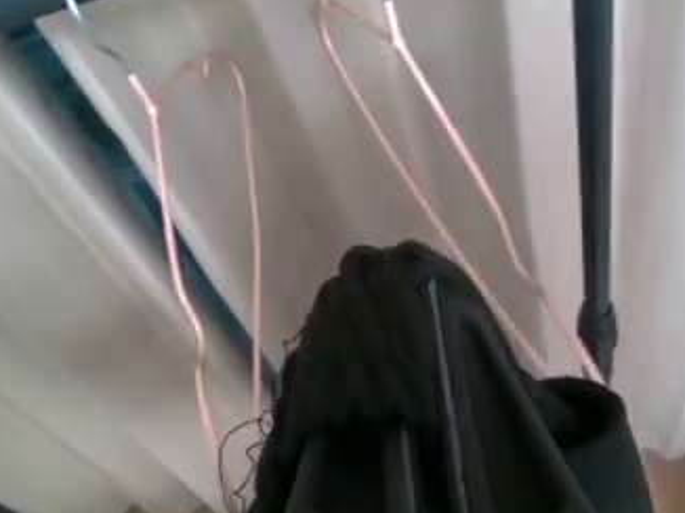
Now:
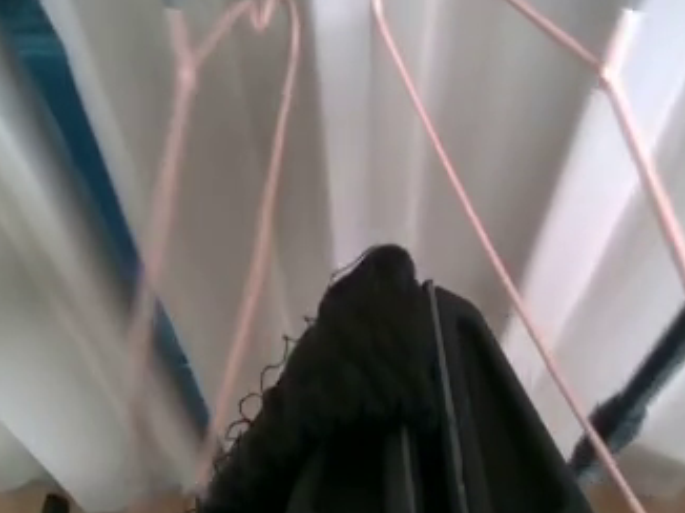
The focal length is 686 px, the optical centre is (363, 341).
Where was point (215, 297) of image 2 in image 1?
[288, 308]
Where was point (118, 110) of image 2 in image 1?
[173, 169]
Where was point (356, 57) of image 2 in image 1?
[329, 85]
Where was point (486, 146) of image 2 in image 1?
[461, 129]
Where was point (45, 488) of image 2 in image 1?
out of view
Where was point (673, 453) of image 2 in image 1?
out of view
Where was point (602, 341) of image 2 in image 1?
[649, 285]
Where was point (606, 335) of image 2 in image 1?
[650, 278]
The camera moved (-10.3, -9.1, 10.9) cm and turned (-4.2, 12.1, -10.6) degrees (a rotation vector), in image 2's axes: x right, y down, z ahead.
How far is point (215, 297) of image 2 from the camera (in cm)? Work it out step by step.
Match in image 1: (288, 308)
Lens distortion: small
With the camera's turn undone = (288, 308) rotated by (4.2, -12.1, 10.6) degrees = (148, 227)
Shift in y = 227 - 297 = -70 px
Pixels from centre = 227 - 341 = -114 px
Depth = (focal length · move down - pixels from centre · move ahead) / shift = (686 · (-9.1) - (-114) · 10.9) / (-70) = (-6242.6 - (-1242.6)) / (-70) = -5000 / (-70) = 71.4 cm
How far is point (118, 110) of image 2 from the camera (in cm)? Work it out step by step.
Match in image 1: (173, 169)
Lens distortion: small
With the camera's turn undone = (173, 169) rotated by (4.2, -12.1, 10.6) degrees = (44, 48)
Shift in x = 44 - 118 = -74 px
Pixels from centre = 44 - 363 = -319 px
Depth = (focal length · move right - pixels from centre · move ahead) / shift = (686 · (-10.3) - (-319) · 10.9) / (-74) = (-7065.8 - (-3477.1)) / (-74) = -3588.7 / (-74) = 48.5 cm
